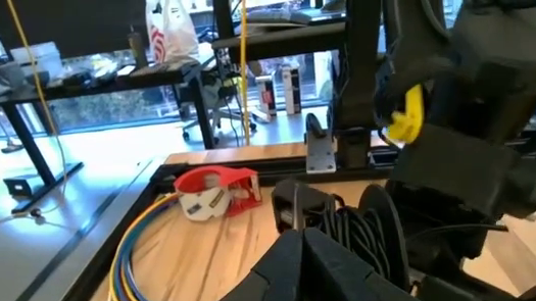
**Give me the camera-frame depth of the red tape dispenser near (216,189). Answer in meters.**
0.508 meters.

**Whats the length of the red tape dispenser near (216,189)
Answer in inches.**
4.9 inches.

